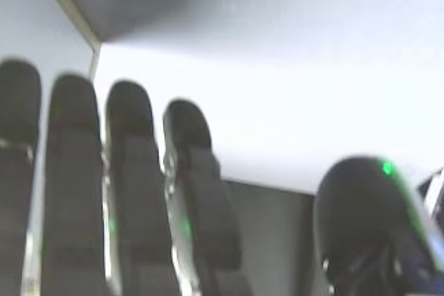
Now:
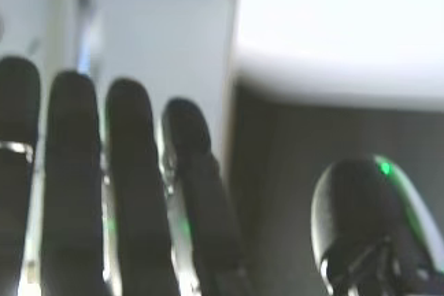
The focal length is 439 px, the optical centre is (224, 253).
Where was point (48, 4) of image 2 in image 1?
out of view
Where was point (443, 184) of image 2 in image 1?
[265, 253]
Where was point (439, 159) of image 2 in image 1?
[262, 232]
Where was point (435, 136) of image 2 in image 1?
[260, 211]
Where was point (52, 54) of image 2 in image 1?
out of view
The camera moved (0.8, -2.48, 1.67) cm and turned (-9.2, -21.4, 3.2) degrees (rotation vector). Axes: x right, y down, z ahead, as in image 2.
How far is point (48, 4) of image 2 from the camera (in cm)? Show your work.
Match in image 1: out of view, so can't triangulate
Depth by eye ~ 23.3 cm
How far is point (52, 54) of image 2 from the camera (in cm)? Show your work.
Match in image 1: out of view, so can't triangulate
Depth by eye ~ 23.8 cm
